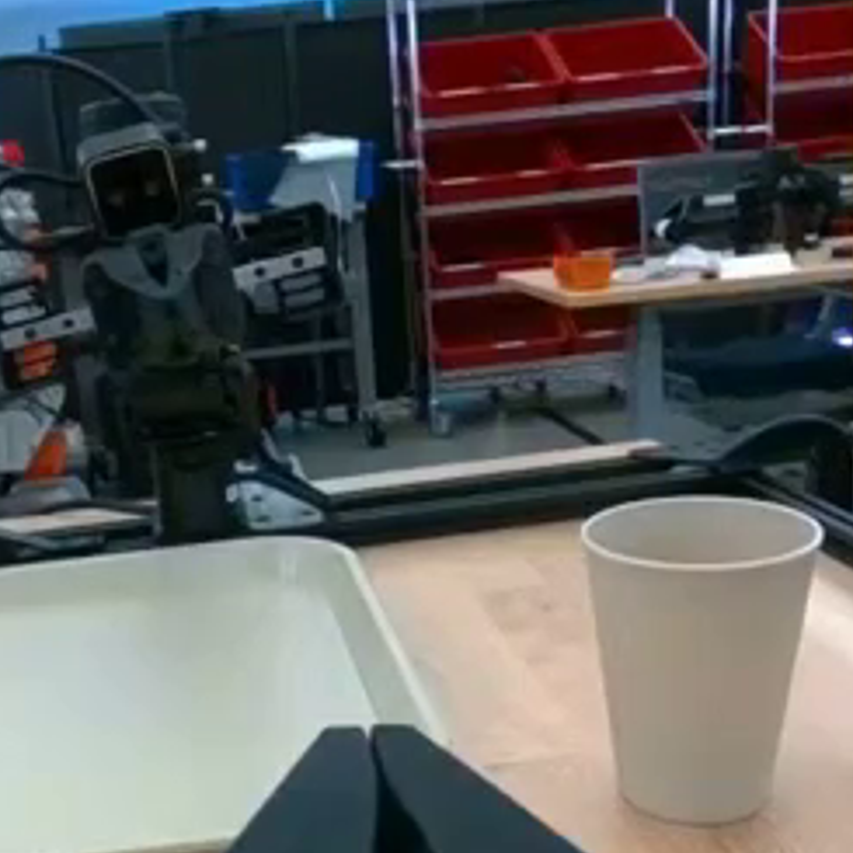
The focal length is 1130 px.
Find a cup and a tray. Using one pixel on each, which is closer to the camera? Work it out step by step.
Cup: pixel (691, 708), depth ≈ 39.0 cm
Tray: pixel (26, 725), depth ≈ 53.7 cm
Depths: 39.0 < 53.7
Answer: cup
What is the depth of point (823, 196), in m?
2.294
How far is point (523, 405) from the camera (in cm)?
378.5
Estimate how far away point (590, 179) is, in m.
3.490
